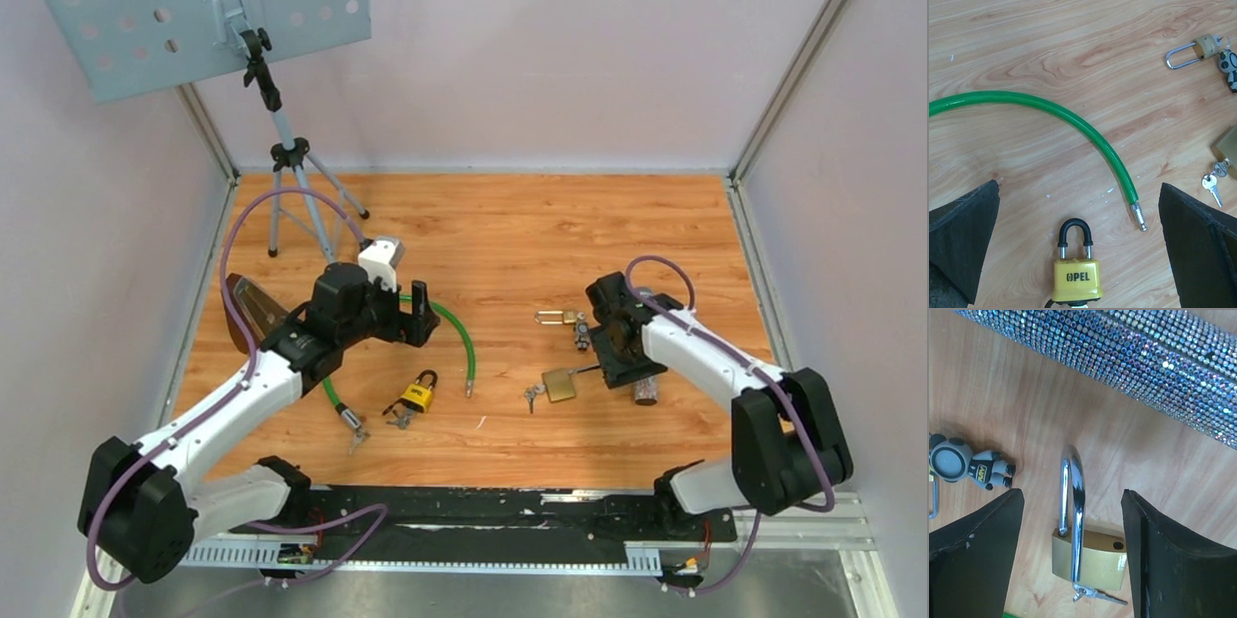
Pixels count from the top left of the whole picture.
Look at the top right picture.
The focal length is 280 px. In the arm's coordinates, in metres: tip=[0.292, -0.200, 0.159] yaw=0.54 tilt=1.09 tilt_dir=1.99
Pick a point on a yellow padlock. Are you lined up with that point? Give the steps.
Yellow padlock: pixel (1077, 279)
Where the gripper would land if lowered straight down: (1044, 198)
Error right in the picture ≈ 0.030 m
Error up in the picture ≈ -0.076 m
Picture right, in the arm's axes = (cos(yaw), sin(yaw)) = (cos(0.54), sin(0.54)) = (0.858, 0.514)
Picture up, in the arm's axes = (-sin(yaw), cos(yaw)) = (-0.514, 0.858)
Move = error right × picture right + error up × picture up = 0.030 × (0.858, 0.514) + (-0.076) × (-0.514, 0.858) = (0.065, -0.050) m
Target = tip + move = (0.292, -0.200) + (0.065, -0.050) = (0.357, -0.250) m
Distance to move = √(0.065² + (-0.050)²) = 0.082 m
Lined up (within 0.02 m)? 0.082 ≥ 0.02, so no
